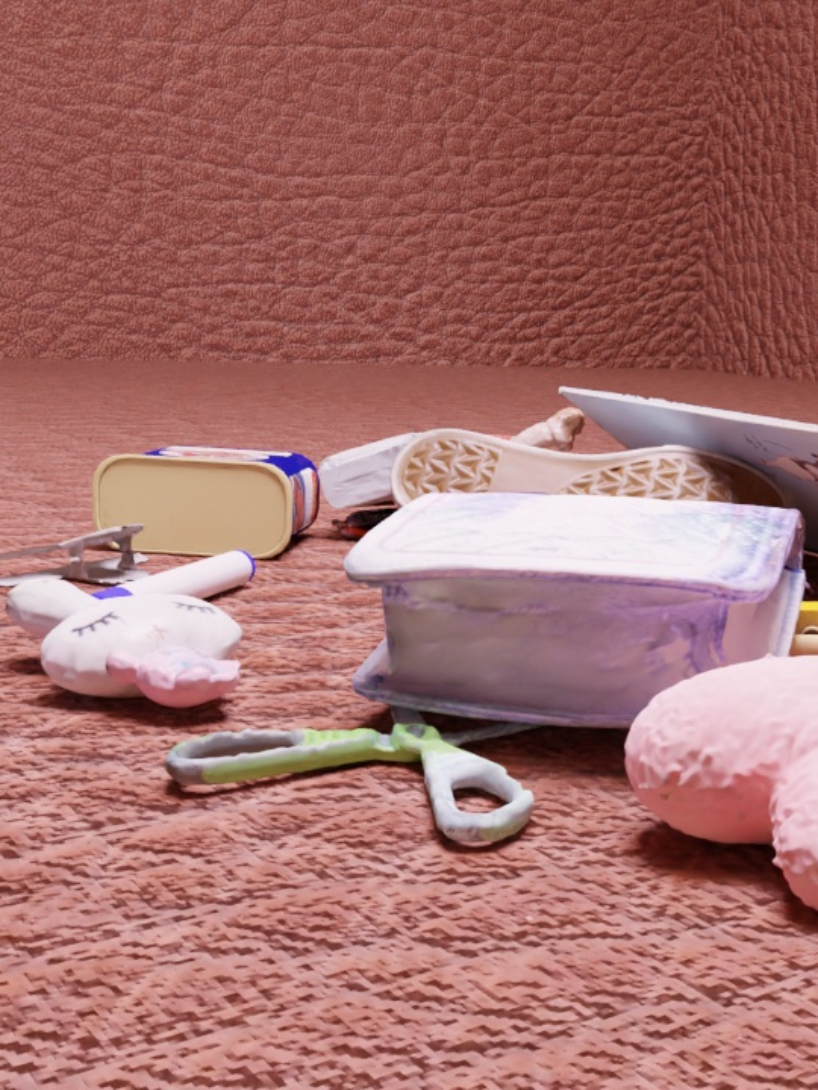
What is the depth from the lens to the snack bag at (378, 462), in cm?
97.0
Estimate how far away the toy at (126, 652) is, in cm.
54.8
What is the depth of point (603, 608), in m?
0.497
